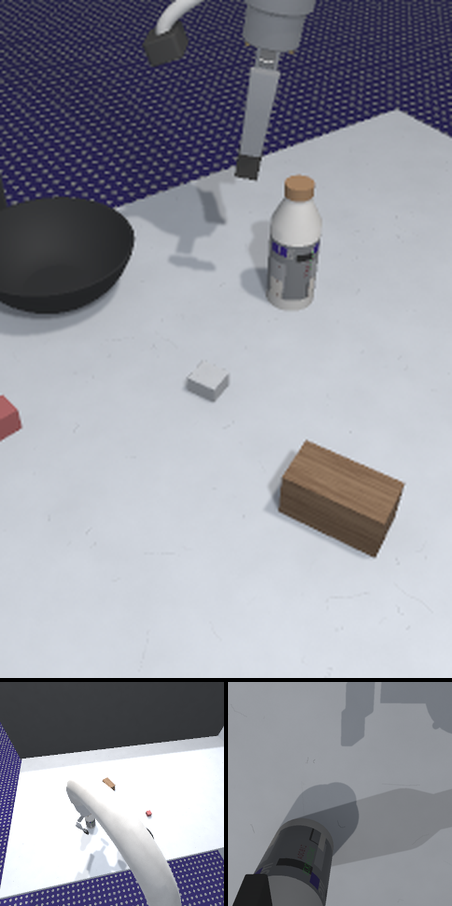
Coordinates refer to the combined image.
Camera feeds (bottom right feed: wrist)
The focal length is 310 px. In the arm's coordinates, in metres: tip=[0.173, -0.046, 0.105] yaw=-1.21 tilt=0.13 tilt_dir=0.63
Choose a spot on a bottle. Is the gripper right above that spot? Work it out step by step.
Bottle: pixel (298, 878)
Going straight down, the gripper lands at: (364, 787)
Error right in the picture: about -0.042 m
Error up in the picture: about -0.031 m
Picture right, in the arm's axes = (cos(yaw), sin(yaw)) = (cos(-1.21), sin(-1.21)) = (0.353, -0.936)
Picture up, in the arm's axes = (-sin(yaw), cos(yaw)) = (0.936, 0.353)
Move = error right * picture right + error up * picture up = -0.042 * (0.353, -0.936) + (-0.031) * (0.936, 0.353) = (-0.044, 0.028) m
Goal = tip + move = (0.173, -0.046) + (-0.044, 0.028) = (0.129, -0.018) m
Length of the move = sqrt((-0.044)^2 + 0.028^2) = 0.052 m
Lined up (within 0.02 m)? 0.052 >= 0.02, so no
